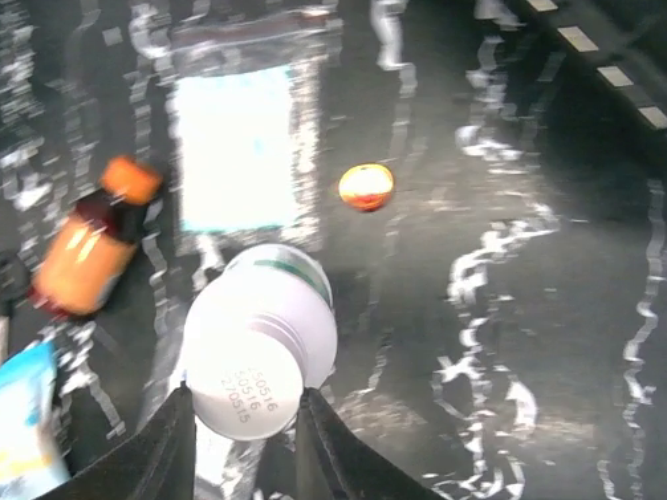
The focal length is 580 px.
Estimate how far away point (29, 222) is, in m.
0.389
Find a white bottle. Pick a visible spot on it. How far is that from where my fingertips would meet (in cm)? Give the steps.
Where the fingertips would meet: pixel (246, 396), depth ≈ 14.9 cm
White bottle: pixel (259, 333), depth ≈ 13.7 cm
Ahead = object depth - fingertip depth = 13.7 - 14.9 = -1.2 cm
Right of the fingertips ≈ 0.3 cm
Down from the fingertips ≈ -1.6 cm
Straight-line distance = √(ahead² + right² + down²) = √((-1.2)² + 0.3² + (-1.6)²) = 2.0 cm
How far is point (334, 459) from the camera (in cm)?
9.3
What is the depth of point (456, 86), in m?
0.302
